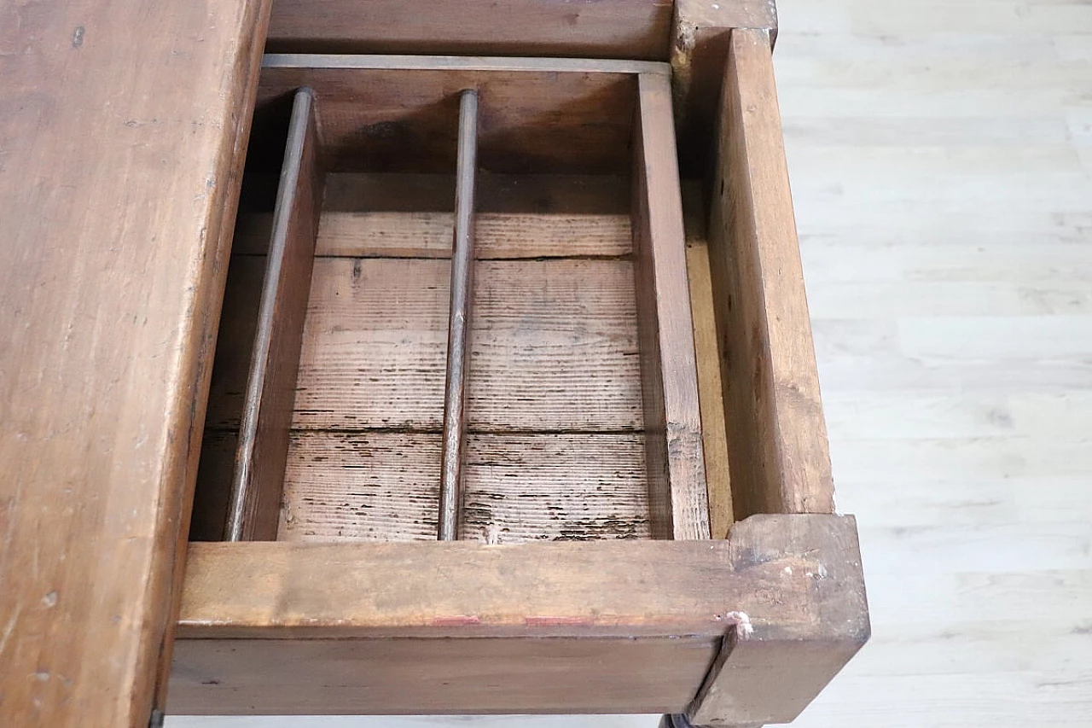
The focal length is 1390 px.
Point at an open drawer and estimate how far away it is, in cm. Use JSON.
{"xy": [512, 409], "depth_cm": 104.8}
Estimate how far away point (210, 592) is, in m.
0.823
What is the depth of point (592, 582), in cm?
82.5
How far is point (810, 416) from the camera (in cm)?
87.9
